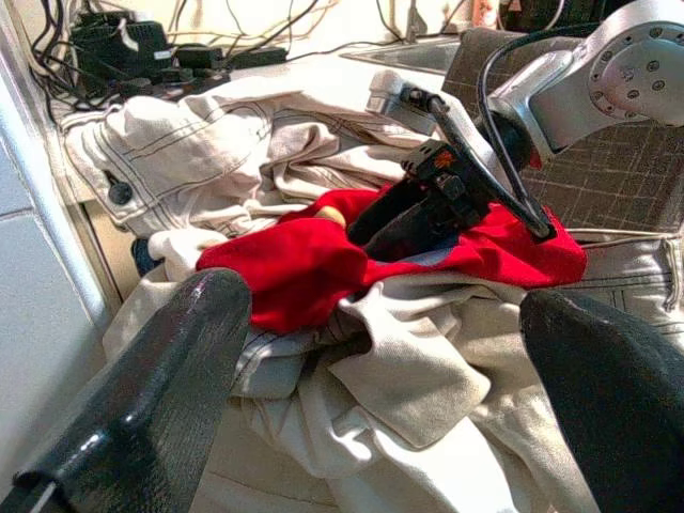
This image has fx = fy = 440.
In three-dimensional space, how far apart are the spot at pixel (226,46) and the spot at pixel (308,100) (millimeters)? Return JSON.
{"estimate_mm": 541}
Next: the spot at pixel (635,187) or the spot at pixel (308,413), which is closer to the camera? Return JSON.
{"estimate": "spot at pixel (308,413)"}
Measure the spot at pixel (308,413) to the spot at pixel (635,187), straight line. Answer in millimeters. Return JSON.
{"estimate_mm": 377}
Depth of the spot at pixel (226,46) from the viewer (millimeters)? Return JSON.
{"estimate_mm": 807}
Could you check if the spot at pixel (210,108) is closer to the camera than 510 mm? Return JSON.
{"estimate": true}
How far does the spot at pixel (308,100) lie from the point of view of this shot (millimeters)? Return JSON.
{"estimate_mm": 375}
